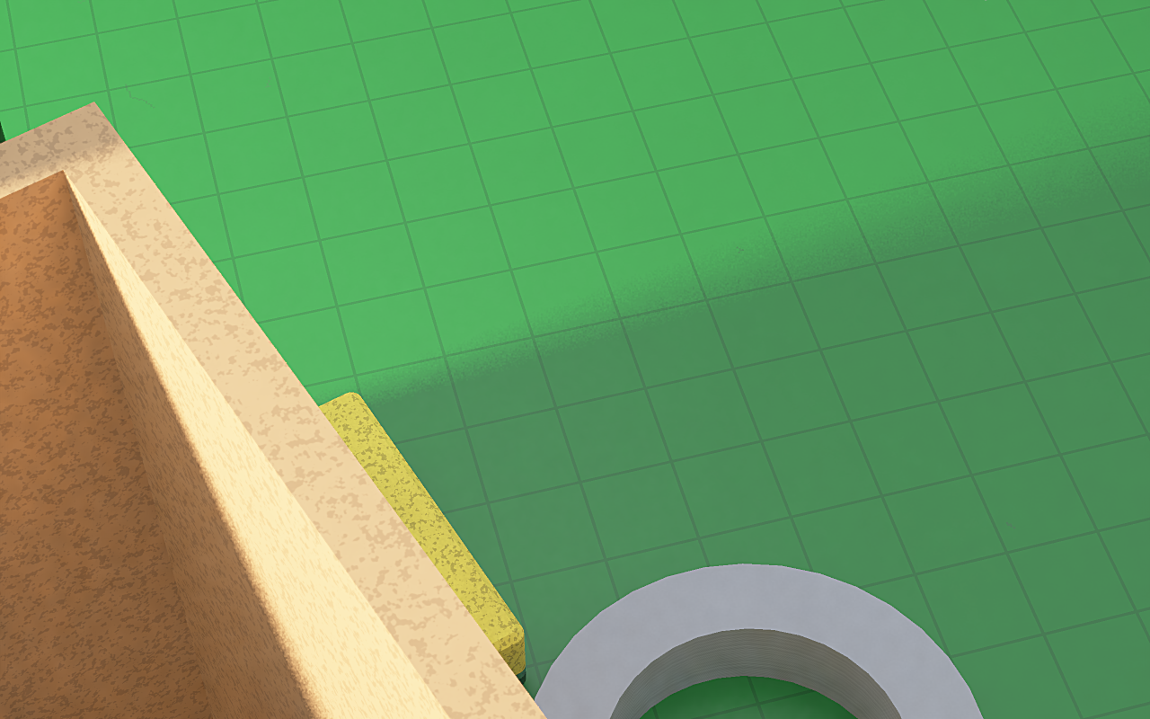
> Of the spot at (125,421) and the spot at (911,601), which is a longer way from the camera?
the spot at (911,601)
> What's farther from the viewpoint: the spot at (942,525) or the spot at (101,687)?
the spot at (942,525)
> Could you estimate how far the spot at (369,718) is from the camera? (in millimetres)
398 mm
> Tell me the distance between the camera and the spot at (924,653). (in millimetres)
574 mm
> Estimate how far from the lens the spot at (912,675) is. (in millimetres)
571 mm
